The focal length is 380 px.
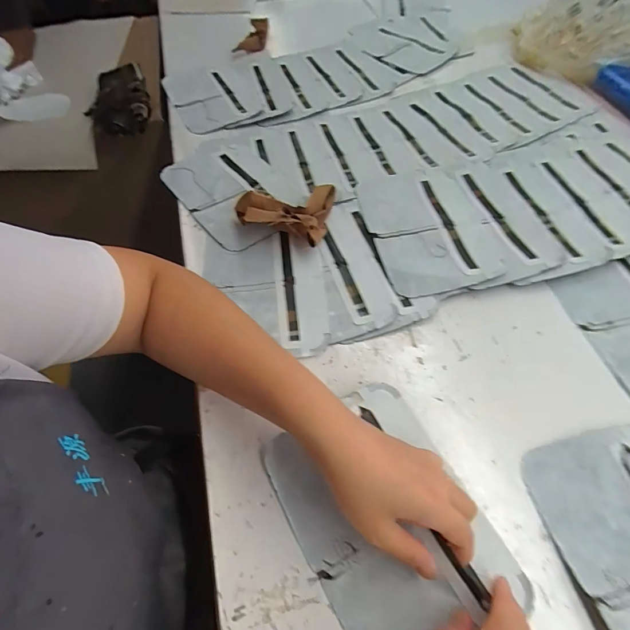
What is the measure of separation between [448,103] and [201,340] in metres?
0.56

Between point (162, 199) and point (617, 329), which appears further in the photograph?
point (162, 199)

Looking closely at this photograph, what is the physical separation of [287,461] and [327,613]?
0.10 meters

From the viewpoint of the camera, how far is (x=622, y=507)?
0.30m

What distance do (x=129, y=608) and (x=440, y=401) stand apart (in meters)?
0.28

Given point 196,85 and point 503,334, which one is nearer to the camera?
point 503,334

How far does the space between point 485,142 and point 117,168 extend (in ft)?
1.88

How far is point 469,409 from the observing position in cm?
35.0

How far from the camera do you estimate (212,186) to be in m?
0.51

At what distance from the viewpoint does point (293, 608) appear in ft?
0.88

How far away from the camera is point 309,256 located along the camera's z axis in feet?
1.43

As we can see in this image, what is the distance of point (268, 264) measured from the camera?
1.421ft

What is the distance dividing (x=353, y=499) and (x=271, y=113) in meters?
0.56

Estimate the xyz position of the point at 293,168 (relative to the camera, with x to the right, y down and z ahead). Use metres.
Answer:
(-0.030, -0.202, 0.525)

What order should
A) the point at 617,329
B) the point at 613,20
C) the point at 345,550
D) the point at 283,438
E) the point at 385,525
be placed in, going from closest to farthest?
the point at 385,525, the point at 345,550, the point at 283,438, the point at 617,329, the point at 613,20

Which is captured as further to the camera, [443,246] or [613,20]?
[613,20]

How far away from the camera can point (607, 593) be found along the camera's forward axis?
26.6 cm

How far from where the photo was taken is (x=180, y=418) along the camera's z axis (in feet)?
1.57

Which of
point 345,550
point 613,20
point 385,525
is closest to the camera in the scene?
point 385,525

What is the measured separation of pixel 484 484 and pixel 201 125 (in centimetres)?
59.7

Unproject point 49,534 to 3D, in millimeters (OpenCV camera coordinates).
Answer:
(-126, 104, 180)

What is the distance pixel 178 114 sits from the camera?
59.8 centimetres

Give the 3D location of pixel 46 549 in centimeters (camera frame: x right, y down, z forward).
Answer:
(-12.5, 10.9, 17.7)
